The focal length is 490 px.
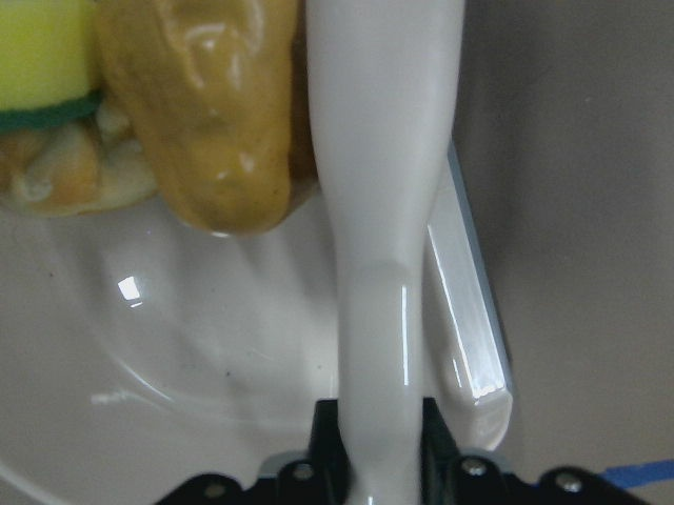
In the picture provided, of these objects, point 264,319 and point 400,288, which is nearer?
point 400,288

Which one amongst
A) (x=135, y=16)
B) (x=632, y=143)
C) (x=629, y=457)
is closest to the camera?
(x=135, y=16)

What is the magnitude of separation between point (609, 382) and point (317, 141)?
0.544 feet

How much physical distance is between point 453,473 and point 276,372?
0.115m

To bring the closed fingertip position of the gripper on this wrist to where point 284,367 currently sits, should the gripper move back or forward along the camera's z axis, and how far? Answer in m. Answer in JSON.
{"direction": "forward", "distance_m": 0.052}

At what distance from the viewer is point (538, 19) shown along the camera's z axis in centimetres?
18.1

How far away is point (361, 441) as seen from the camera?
4.98 inches

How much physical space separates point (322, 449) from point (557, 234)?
0.128 m

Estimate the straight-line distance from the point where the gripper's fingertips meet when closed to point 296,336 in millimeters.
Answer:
62

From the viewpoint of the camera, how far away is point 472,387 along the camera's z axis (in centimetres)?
19.6

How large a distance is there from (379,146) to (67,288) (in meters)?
0.157

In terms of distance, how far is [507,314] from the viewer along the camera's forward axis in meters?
0.201

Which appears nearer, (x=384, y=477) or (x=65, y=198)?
(x=384, y=477)

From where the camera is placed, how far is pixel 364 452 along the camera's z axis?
0.415 ft

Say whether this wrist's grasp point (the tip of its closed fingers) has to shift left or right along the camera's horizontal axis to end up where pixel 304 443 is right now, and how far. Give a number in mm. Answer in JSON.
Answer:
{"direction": "left", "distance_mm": 28}

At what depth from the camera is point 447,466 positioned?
4.62 inches

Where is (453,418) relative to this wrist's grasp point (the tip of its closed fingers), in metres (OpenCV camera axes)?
(0.034, 0.009, 0.040)

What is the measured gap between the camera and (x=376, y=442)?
12.6 cm

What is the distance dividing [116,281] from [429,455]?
0.149m

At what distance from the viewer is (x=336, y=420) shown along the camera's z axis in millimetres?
143

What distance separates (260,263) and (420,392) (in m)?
0.100

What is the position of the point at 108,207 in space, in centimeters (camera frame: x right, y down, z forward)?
(-7.6, -1.3, 15.8)

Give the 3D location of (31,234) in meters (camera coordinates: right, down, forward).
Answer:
(-0.130, -0.006, 0.202)

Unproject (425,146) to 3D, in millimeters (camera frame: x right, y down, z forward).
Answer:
(21, -26, 124)

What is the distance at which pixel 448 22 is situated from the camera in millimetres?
119

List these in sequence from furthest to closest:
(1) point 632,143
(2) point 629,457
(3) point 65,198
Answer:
(2) point 629,457
(1) point 632,143
(3) point 65,198
